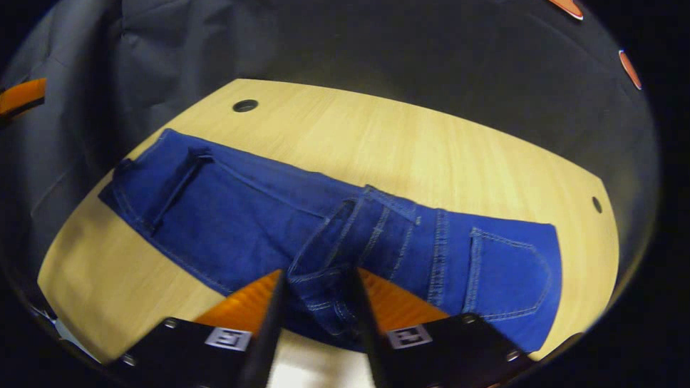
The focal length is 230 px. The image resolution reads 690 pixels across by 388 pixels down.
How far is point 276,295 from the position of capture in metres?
0.111

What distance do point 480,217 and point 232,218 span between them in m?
0.273

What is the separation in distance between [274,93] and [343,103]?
170mm

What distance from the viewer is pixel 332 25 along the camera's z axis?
12.64 inches

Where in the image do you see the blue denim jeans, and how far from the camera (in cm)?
(256, 212), 22.6 cm

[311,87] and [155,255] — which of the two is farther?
[311,87]

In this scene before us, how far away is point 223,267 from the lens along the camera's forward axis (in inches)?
7.33

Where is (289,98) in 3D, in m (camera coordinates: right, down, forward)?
(-0.119, -0.236, 0.449)

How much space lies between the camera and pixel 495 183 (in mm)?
314

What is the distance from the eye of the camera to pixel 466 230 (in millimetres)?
208

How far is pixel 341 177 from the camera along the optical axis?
0.305 m

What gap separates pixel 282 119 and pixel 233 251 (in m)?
0.299

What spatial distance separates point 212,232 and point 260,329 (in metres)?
0.170

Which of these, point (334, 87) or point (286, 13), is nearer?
point (286, 13)

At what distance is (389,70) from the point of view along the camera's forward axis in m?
0.391

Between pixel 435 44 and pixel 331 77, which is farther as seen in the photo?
pixel 331 77

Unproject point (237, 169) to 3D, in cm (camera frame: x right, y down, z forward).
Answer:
(-13.1, -3.3, 25.7)

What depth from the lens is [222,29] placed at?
1.185 feet

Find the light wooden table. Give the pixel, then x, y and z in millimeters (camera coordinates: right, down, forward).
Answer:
(427, 148), at (140, -82, 359)
